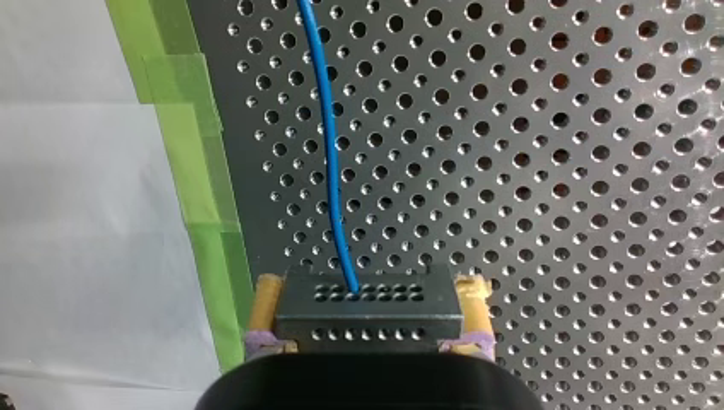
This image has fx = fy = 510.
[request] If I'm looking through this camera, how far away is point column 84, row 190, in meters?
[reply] Approximately 0.362 m.
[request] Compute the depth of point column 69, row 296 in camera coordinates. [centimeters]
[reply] Its depth is about 42.1 cm.
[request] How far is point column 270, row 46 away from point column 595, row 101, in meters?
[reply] The distance is about 0.176 m.
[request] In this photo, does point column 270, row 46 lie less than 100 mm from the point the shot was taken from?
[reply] No.
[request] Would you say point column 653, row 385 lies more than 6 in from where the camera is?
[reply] Yes.
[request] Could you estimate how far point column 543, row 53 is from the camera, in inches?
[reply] Point column 543, row 53 sits about 10.3 in away.
